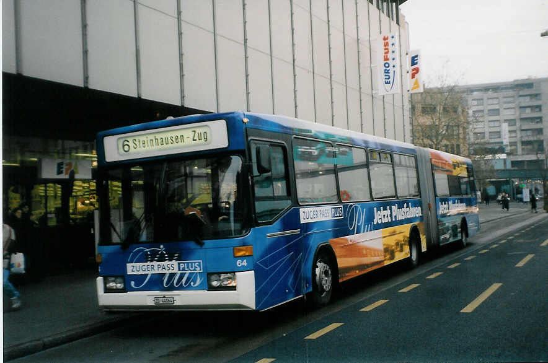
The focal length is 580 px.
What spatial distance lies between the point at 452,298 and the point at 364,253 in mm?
2057

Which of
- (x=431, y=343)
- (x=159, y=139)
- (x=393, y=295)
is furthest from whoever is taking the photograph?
(x=393, y=295)

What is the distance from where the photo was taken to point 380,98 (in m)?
27.5

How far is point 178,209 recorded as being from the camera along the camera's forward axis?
7418 millimetres

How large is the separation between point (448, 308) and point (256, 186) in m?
3.40

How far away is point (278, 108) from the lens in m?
18.6

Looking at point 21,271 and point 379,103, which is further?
point 379,103

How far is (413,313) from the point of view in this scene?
8203 millimetres

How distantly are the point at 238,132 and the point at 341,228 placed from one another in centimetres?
335

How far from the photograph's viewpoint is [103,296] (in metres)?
7.79

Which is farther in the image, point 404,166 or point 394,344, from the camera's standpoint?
point 404,166

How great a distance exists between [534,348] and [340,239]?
4252 mm

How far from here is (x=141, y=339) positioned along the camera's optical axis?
25.5ft

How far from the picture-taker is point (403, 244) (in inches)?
527

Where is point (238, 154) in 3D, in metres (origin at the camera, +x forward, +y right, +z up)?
(7.30, -0.45, 0.34)

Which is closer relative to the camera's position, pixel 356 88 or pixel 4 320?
pixel 4 320

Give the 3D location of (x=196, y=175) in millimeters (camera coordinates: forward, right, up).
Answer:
(7395, -992, 75)

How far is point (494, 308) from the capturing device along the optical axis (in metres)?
8.23

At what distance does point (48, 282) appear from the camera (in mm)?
13297

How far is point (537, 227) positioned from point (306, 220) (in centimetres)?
2327

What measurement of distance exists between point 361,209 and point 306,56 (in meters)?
11.1

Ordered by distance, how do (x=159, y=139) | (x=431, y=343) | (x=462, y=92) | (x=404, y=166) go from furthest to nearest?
(x=462, y=92) > (x=404, y=166) > (x=159, y=139) > (x=431, y=343)

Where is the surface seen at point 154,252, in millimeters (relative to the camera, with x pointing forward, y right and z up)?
(7480, -1547, -915)
